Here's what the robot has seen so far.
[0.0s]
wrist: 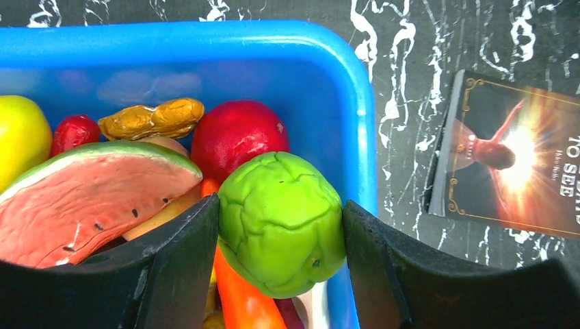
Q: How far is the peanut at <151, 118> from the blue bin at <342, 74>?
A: 13.1cm
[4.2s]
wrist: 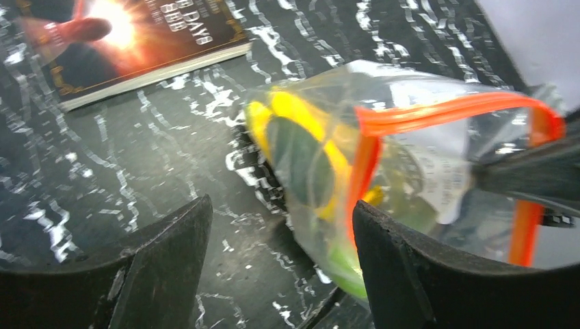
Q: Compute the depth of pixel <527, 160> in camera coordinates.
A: 13.0cm
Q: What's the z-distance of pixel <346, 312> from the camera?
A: 37.5cm
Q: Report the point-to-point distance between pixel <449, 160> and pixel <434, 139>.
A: 1.4cm
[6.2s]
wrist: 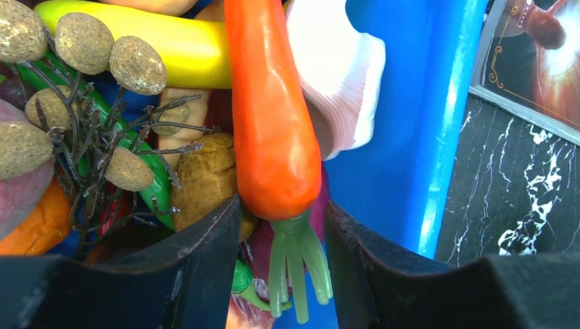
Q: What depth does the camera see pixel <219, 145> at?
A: 15.4cm
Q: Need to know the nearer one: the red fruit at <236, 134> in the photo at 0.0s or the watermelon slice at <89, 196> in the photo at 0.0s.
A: the watermelon slice
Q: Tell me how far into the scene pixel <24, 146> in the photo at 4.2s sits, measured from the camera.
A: 28.1cm
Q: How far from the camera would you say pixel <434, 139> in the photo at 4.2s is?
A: 14.2cm
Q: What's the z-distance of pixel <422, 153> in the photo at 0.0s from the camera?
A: 29.1cm
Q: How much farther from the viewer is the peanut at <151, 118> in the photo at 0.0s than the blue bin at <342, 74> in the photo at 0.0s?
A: 5.1cm
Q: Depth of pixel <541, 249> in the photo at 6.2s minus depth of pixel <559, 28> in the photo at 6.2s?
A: 7.2cm
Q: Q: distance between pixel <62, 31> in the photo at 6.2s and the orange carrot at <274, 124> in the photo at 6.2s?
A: 8.8cm
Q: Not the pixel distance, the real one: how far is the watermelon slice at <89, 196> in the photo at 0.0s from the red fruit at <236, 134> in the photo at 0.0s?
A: 9.4cm
